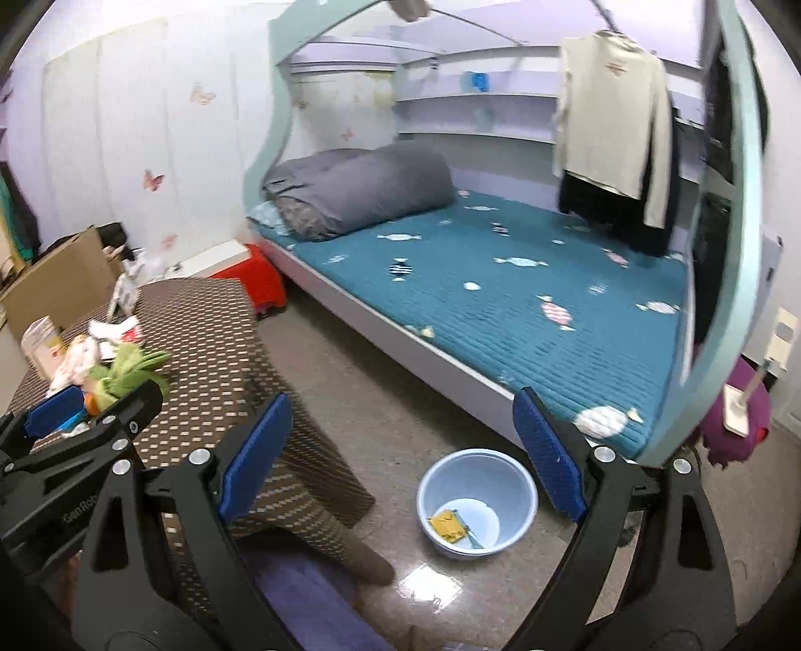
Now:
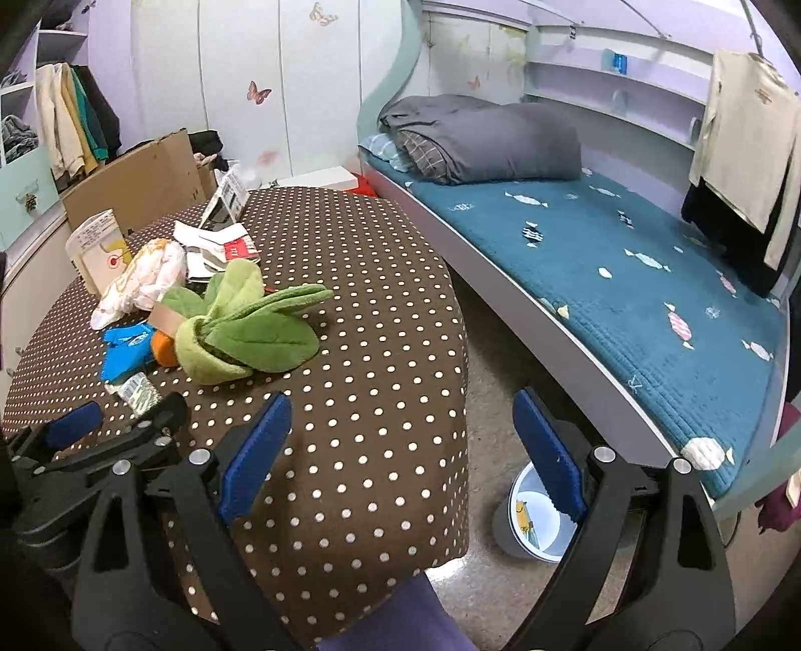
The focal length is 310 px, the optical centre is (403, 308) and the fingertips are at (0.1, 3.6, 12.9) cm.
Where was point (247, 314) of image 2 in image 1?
[127, 372]
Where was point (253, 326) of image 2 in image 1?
[130, 378]
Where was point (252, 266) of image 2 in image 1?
[134, 346]
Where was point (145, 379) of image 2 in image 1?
[85, 425]
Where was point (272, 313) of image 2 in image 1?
[139, 370]
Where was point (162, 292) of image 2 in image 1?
[87, 370]
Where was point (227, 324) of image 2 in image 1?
[118, 380]
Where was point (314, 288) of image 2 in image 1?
[160, 354]
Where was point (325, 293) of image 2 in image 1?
[167, 355]
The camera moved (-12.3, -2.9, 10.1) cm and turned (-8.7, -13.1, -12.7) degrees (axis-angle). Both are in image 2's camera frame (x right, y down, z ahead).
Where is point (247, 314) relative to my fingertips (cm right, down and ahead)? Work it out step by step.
Match in image 1: (127, 372)
Lens distortion: too large to triangulate
Estimated depth ≈ 15.3 cm
Right of the camera ≈ -8.5 cm
Down from the camera ≈ 0.3 cm
Offset = (right, down, depth) − fingertips = (-8.5, 0.3, 15.3) − (0.1, 3.6, 12.9) = (-8.6, -3.3, 2.4) cm
Between the fingers? no
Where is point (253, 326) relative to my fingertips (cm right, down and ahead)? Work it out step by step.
Match in image 1: (130, 378)
Lens distortion: too large to triangulate
Estimated depth ≈ 14.9 cm
Right of the camera ≈ -7.9 cm
Down from the camera ≈ 0.9 cm
Offset = (right, down, depth) − fingertips = (-7.9, 0.9, 14.9) − (0.1, 3.6, 12.9) = (-8.0, -2.7, 2.0) cm
Between the fingers? no
